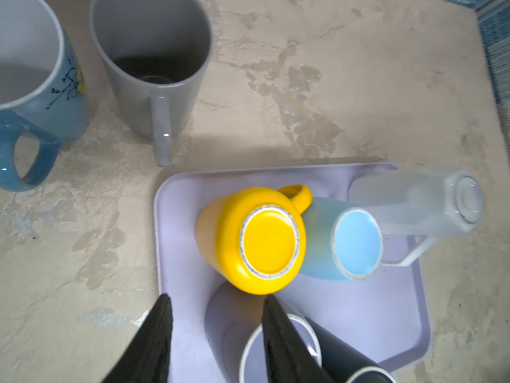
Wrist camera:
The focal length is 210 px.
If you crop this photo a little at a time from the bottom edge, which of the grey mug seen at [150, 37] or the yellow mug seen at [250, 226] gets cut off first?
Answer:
The yellow mug.
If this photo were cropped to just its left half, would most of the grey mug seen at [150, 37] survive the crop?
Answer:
Yes.
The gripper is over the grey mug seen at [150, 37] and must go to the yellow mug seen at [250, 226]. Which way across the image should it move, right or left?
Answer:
Right.
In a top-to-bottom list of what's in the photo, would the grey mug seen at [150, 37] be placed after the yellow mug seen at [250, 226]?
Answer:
No.
